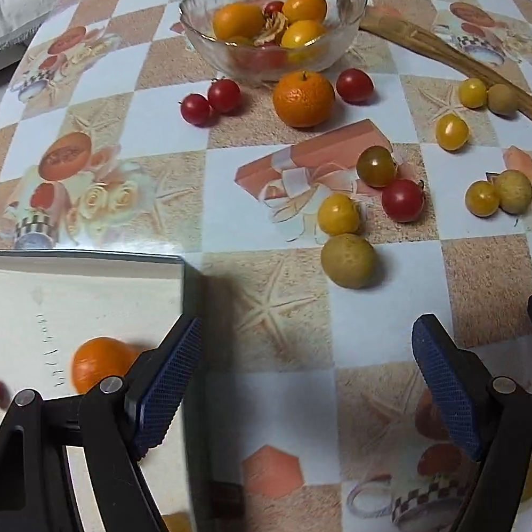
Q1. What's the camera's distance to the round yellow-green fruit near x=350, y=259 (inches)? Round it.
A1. Approximately 6 in.

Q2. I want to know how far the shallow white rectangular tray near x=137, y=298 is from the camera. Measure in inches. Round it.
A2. Around 6 in.

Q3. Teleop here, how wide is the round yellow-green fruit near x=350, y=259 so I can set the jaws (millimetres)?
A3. It measures about 27 mm.

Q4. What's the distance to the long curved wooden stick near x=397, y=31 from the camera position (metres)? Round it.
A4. It's roughly 0.22 m from the lens.

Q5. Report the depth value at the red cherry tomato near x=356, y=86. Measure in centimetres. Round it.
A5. Roughly 19 cm from the viewpoint.

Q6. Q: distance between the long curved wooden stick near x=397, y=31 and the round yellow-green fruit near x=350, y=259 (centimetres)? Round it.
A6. I'd say 20 cm.

